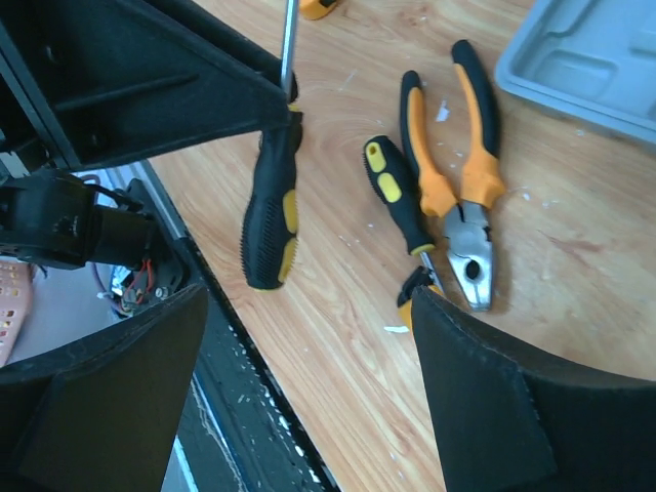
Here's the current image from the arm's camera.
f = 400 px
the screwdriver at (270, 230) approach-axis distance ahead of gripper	1.2in
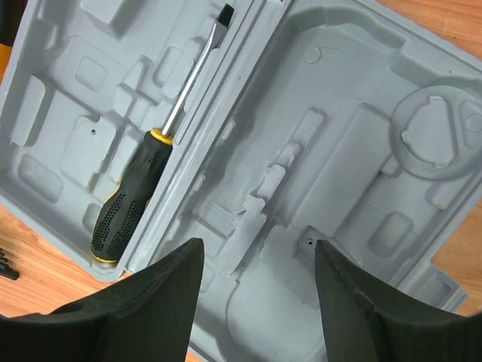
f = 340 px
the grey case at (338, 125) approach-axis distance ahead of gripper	2.3in
